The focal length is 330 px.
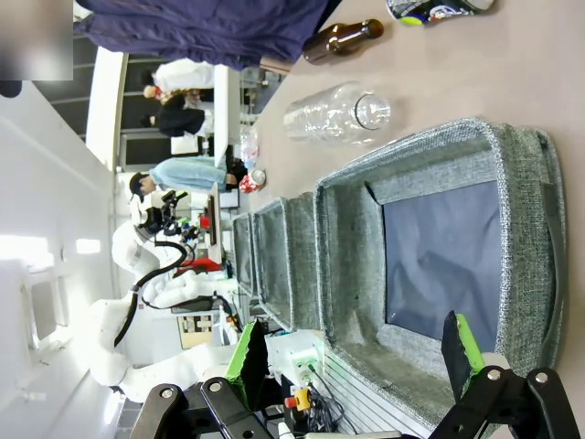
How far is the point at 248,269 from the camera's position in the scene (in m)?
1.059

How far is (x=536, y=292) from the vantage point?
169mm

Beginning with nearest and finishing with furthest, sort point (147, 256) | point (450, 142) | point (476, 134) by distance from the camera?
point (476, 134), point (450, 142), point (147, 256)

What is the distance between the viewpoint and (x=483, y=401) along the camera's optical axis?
2.57 inches

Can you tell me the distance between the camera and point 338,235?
1.395 ft

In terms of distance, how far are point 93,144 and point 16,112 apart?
121.93 inches

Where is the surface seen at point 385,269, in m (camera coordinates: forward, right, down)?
(0.404, 0.122, 0.050)

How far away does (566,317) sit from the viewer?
0.177 metres

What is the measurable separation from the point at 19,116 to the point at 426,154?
10.769 feet

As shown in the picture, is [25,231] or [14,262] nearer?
[14,262]

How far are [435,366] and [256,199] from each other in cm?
85.4

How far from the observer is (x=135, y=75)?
5236 mm

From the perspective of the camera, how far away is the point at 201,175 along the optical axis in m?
2.356

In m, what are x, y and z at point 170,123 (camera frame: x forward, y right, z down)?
(4.159, -1.577, -1.431)

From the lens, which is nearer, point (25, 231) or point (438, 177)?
point (438, 177)

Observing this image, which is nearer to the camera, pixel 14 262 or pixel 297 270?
pixel 297 270

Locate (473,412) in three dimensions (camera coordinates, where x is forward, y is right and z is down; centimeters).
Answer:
(6.2, 4.4, 4.4)

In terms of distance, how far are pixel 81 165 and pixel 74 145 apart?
371 mm

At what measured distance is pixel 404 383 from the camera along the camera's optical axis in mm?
289

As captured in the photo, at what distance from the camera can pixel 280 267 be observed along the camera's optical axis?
767mm

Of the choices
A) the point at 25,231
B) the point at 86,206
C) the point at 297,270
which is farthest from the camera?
the point at 86,206

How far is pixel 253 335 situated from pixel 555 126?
9.59 inches

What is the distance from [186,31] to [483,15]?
57.5cm
